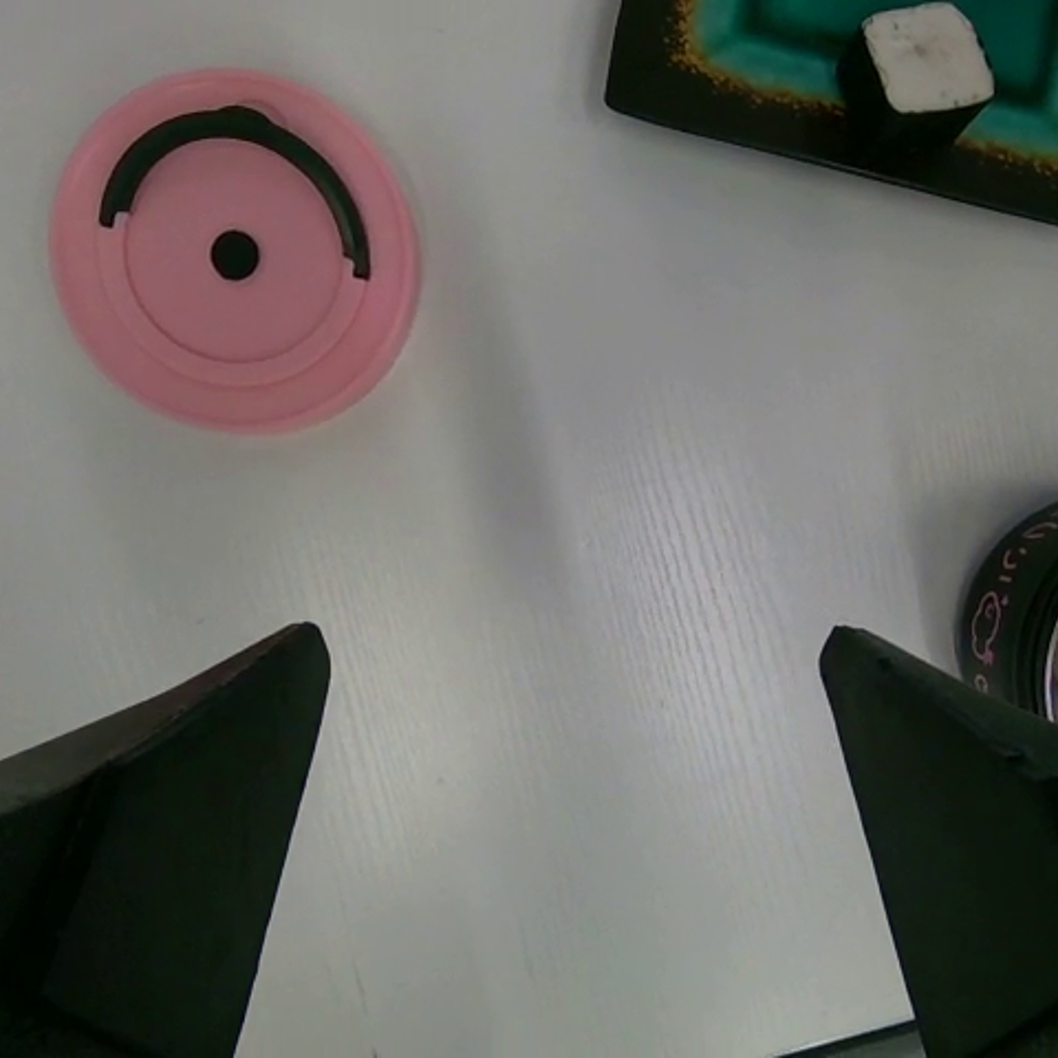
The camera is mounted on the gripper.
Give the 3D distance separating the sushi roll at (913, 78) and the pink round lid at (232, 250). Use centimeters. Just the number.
23.8

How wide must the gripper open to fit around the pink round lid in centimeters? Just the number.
12.1

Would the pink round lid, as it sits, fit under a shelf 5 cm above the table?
yes

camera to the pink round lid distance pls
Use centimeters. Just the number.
29.3

